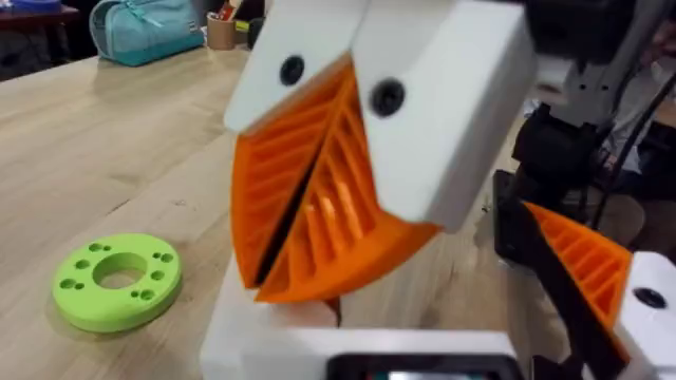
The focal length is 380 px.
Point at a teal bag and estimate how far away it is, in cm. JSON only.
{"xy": [143, 26], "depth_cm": 66.4}
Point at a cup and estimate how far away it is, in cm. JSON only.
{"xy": [220, 31], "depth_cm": 80.4}
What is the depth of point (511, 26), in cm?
9.7
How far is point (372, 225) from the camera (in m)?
0.116
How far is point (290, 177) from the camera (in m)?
0.144
